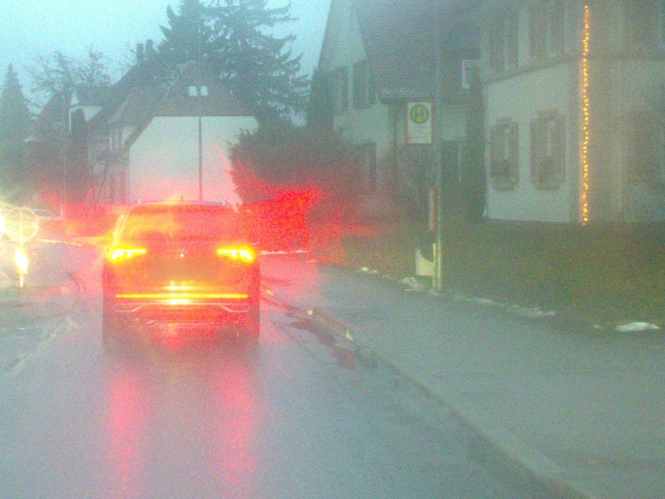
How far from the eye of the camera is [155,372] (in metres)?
18.4

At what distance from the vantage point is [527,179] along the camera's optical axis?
136 ft

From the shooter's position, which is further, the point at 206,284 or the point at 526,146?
the point at 526,146

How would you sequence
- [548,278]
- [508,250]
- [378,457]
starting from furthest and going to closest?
[508,250] > [548,278] > [378,457]

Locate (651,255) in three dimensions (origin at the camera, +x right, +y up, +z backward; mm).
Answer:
(3571, -69, -19069)

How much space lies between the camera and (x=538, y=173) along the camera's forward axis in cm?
4037

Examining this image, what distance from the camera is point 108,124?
23791mm

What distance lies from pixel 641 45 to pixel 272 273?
64.8ft

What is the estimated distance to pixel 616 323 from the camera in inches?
748

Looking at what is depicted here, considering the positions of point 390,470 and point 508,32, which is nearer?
point 390,470

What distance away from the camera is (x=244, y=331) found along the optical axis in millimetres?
18389

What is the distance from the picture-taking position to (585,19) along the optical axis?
36.7m

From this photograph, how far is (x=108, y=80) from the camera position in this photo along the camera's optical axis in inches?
935

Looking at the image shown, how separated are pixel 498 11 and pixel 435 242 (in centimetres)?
1602

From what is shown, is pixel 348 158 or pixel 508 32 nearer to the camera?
pixel 508 32

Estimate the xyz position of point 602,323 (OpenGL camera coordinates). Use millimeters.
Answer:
(3051, -832, -19201)

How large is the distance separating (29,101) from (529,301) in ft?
24.5

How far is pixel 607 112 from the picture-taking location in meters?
36.2

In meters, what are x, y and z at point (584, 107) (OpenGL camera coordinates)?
(5.44, 3.05, -36.62)

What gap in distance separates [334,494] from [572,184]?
29.1 m

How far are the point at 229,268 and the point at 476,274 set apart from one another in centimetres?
897

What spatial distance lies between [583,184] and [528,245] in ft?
47.7

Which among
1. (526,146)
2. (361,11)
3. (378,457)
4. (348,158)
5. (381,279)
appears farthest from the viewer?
(361,11)
